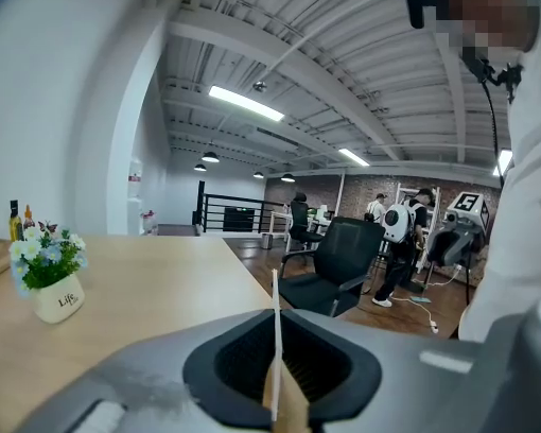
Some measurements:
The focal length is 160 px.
Of the spot at (132, 286) and the spot at (257, 244), the one with the larger depth is the spot at (257, 244).
Checking the spot at (320, 142) against the spot at (123, 248), the one with less depth is the spot at (123, 248).
Along the camera's viewing axis, the spot at (292, 113) is 10 ft out.
The spot at (362, 175) has a depth from the camera of 14 ft.
The camera is separated from the spot at (349, 131) by 10 ft.
